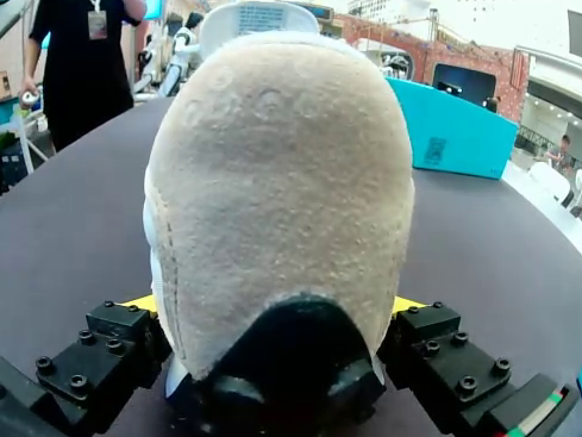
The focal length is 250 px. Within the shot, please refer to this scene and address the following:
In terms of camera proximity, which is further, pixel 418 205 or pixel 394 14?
pixel 394 14

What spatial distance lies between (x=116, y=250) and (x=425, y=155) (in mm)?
446

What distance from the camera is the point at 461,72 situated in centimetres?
418.9

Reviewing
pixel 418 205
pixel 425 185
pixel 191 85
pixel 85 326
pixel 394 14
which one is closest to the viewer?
pixel 191 85

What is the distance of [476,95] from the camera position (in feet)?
13.78

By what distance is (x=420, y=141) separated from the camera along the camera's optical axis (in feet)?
1.19

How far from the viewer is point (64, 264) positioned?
0.443ft

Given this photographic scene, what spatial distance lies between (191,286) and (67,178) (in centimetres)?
33.8

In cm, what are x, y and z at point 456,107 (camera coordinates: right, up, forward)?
(28.5, 18.0, 32.7)

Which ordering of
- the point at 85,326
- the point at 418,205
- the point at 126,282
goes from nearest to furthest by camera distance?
the point at 85,326 < the point at 126,282 < the point at 418,205

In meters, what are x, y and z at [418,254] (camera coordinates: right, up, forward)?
(0.115, -0.034, 0.205)

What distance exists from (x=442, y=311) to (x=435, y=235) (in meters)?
0.18

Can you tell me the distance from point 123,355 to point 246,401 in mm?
37

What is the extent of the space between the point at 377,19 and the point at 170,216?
23.269 feet

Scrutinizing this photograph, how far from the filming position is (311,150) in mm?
53

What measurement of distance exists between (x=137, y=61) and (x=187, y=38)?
1655mm

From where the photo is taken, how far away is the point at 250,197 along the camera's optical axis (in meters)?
0.05

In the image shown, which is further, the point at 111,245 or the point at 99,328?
the point at 111,245

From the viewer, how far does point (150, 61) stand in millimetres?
3132

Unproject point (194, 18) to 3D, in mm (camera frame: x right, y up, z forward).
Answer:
(-1135, 2409, 2144)

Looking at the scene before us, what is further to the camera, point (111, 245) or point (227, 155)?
point (111, 245)

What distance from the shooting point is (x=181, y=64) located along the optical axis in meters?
2.43

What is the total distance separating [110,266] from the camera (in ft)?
0.49
